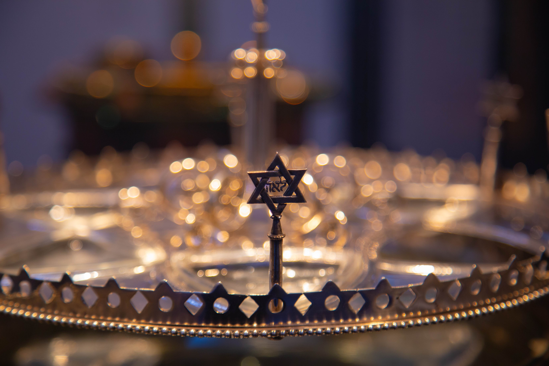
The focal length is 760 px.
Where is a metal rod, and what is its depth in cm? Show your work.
Pixel: (275, 260)
Opposite edges: (275, 215), (275, 312)
Size in the image = 312 - 215 = 97 px
Real size ≈ 4.8 cm
Distance = focal length × real size / size in the image = 760 × 4.8 / 97 = 37.6 cm
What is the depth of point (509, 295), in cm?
41.1
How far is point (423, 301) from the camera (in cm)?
38.9
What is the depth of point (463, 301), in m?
0.397
